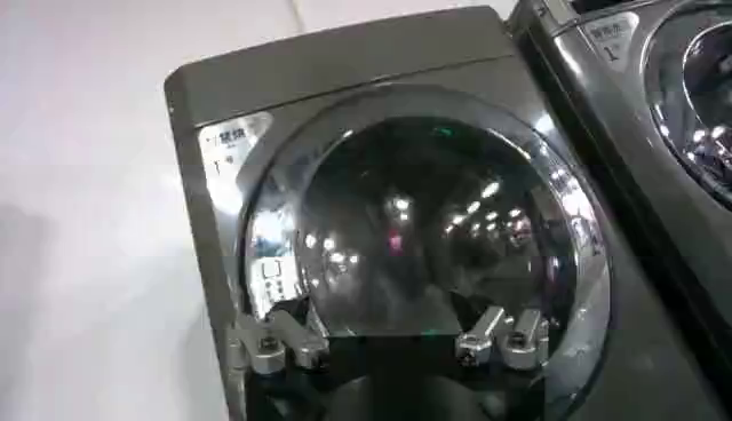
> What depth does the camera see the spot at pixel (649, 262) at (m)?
0.570 m
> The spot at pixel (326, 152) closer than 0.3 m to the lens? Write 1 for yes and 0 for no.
0
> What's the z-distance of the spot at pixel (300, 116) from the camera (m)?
0.565 m
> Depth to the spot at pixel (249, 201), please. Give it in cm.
51.2 cm
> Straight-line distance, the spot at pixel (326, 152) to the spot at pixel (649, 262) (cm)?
51.4 cm
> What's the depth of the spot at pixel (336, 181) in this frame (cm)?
54.8 cm
